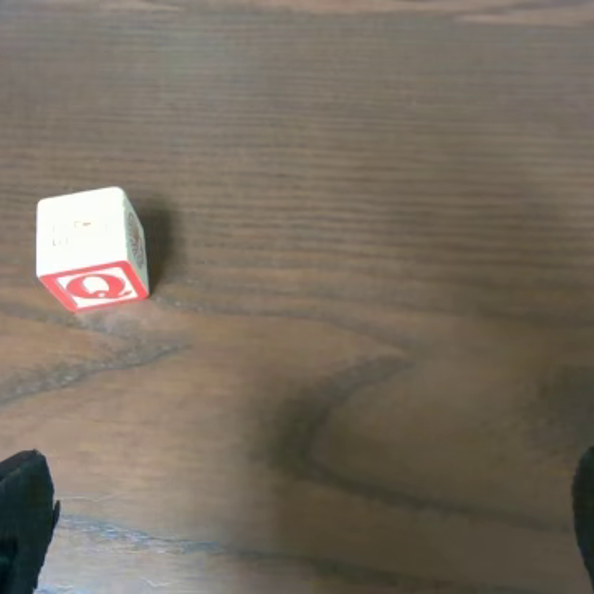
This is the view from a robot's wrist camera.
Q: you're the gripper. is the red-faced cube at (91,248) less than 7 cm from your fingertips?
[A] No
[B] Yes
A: A
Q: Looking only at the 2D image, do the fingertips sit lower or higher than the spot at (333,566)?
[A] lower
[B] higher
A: B
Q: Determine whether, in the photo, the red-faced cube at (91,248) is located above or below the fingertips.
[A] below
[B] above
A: B
